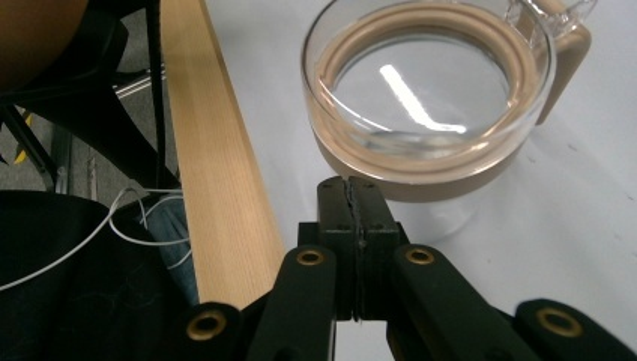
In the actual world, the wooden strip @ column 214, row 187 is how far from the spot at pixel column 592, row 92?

Approximately 25cm

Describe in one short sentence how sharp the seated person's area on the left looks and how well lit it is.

The area on the left is dim and a little soft, with much of it in dark shadow.

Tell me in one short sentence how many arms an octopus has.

An octopus has eight arms.

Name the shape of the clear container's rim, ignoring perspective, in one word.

Round

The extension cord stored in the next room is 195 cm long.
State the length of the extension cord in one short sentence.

The extension cord is 195 cm long.

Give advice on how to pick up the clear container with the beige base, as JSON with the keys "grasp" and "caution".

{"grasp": "Hold it by the handle at the upper right", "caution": "Grip gently and keep it level to avoid knocking or dropping it"}

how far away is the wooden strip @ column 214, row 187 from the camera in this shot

Approximately 23cm

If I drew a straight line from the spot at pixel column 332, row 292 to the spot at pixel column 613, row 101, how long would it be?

Approximately 22cm

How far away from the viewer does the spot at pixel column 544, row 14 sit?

Approximately 11cm

